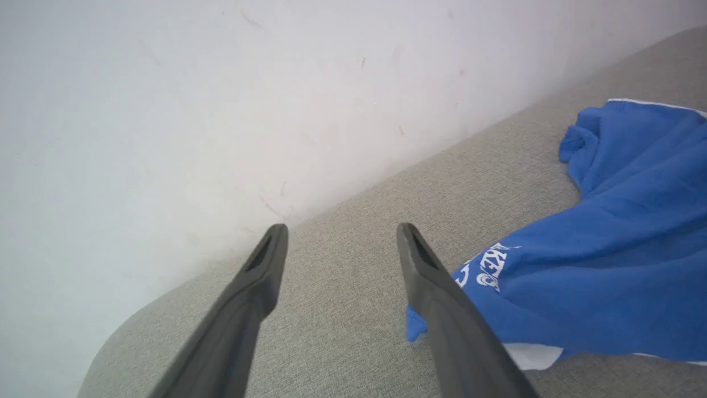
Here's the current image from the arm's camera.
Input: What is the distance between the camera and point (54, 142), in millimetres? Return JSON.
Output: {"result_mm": 332}
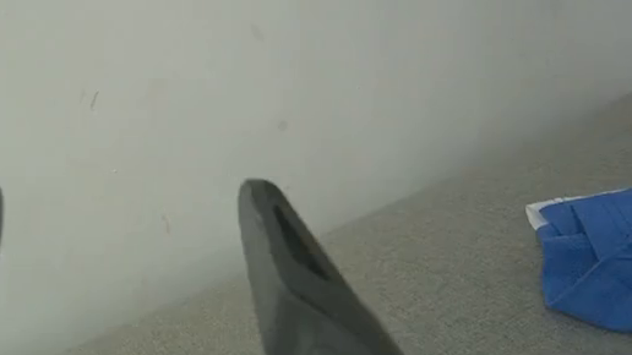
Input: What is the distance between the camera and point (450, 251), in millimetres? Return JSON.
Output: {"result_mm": 403}
